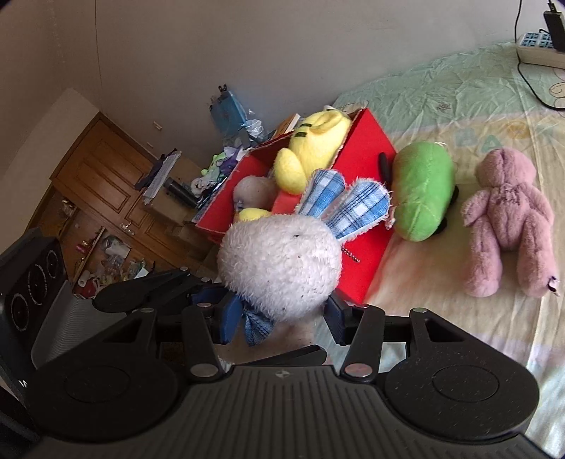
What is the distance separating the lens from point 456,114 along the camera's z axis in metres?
0.333

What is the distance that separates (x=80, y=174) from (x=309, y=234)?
9.763 feet

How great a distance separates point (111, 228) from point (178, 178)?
1.602 m

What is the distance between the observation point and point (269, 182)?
1.474 feet

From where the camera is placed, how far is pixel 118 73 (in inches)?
49.48

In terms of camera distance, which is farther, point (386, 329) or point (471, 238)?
point (471, 238)

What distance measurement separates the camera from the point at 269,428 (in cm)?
4.0

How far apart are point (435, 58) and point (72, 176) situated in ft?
9.949

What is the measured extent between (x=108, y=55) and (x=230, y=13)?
1.102 metres

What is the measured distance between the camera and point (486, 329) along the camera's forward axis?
6.46 inches

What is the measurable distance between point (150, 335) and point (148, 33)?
1.316m

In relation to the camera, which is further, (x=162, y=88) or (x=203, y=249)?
(x=203, y=249)

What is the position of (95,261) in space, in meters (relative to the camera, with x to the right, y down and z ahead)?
(-2.091, 0.363, 2.367)

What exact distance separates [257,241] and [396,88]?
59.5cm

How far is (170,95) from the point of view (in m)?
1.249

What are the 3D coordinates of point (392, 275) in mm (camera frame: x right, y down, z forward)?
(122, 52, 275)

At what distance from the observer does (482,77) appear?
0.320 m

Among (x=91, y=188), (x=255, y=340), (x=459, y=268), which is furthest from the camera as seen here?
(x=91, y=188)

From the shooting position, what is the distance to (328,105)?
0.840 meters

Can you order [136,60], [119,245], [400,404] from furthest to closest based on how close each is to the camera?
[119,245] → [136,60] → [400,404]

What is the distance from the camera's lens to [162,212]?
53.33 inches

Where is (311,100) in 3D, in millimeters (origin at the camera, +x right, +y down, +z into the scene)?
(98, -450, 845)

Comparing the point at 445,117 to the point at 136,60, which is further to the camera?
the point at 136,60
